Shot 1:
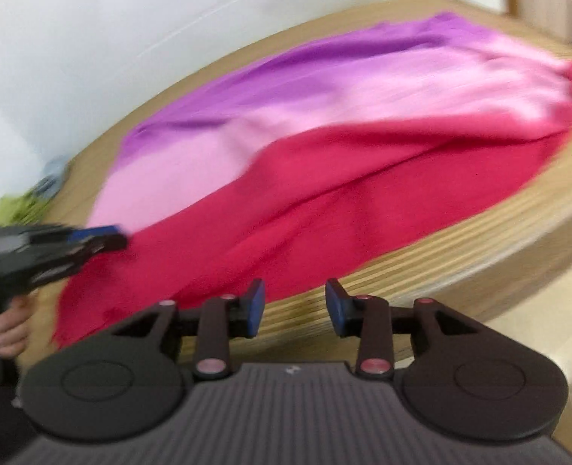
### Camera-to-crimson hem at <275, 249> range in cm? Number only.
17.3

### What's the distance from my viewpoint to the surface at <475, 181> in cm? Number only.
14.7

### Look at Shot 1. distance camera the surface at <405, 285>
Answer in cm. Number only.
13.5

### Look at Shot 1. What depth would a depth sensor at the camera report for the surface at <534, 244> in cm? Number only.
11.2

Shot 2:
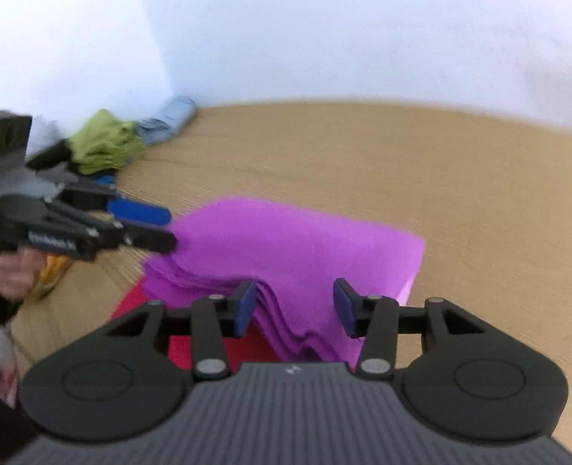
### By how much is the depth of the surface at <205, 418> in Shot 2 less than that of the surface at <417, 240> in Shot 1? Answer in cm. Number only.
9.9

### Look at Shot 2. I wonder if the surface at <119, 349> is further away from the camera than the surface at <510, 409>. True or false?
true

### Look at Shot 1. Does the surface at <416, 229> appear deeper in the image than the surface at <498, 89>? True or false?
false

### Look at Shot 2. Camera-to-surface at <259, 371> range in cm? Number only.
5.9

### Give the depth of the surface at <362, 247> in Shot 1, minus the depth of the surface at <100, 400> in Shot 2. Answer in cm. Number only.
11.0

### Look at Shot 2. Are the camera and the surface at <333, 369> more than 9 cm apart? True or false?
false

